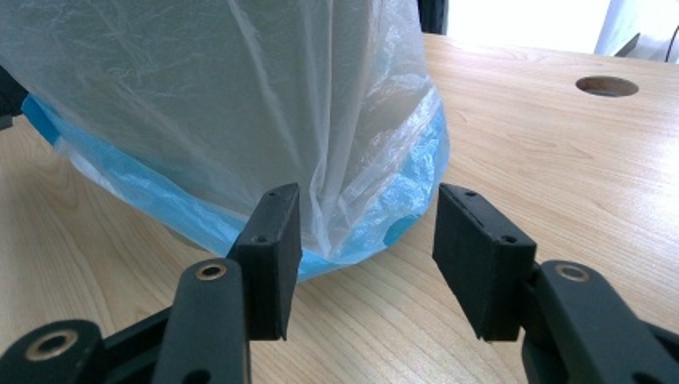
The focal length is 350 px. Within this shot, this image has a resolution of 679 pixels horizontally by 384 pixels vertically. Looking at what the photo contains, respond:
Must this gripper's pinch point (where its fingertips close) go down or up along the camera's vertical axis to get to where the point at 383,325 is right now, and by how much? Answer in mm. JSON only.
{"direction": "down", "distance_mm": 58}

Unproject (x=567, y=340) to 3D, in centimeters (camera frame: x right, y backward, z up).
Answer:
(3.7, -5.6, -2.4)

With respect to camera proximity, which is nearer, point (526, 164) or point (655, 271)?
point (655, 271)

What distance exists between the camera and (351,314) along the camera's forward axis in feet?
0.572

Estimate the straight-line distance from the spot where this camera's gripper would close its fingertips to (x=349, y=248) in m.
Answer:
0.066

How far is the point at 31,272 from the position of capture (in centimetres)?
22.5

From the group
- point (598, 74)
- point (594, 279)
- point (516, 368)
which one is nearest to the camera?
point (594, 279)

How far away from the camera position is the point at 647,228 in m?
0.193

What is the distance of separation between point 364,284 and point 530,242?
0.127m

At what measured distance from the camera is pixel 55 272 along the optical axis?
0.222 metres

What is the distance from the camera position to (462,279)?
86 millimetres

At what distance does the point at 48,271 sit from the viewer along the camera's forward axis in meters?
0.224

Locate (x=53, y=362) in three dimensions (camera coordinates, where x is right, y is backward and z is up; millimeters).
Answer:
(-42, -51, -25)

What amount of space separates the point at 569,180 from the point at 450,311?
0.136m

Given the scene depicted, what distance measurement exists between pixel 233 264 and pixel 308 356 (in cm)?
11.0

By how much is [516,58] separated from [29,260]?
1.646 ft

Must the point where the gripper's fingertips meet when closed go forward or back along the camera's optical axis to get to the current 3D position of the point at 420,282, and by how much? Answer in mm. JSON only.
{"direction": "forward", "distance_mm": 72}

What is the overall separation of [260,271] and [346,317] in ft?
0.368

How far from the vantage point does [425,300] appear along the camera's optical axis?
0.577 ft

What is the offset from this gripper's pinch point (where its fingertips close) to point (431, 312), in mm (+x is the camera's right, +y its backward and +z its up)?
(37, -58, -53)

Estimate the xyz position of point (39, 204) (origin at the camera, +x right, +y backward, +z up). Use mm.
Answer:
(-249, -288, -10)

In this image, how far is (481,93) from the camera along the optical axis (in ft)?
1.142

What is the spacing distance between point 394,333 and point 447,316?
2.7cm

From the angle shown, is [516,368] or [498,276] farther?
[516,368]

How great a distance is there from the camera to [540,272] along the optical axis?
0.222 ft

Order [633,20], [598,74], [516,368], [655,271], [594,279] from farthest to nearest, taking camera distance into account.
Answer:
1. [633,20]
2. [598,74]
3. [655,271]
4. [516,368]
5. [594,279]

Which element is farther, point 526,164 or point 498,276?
point 526,164
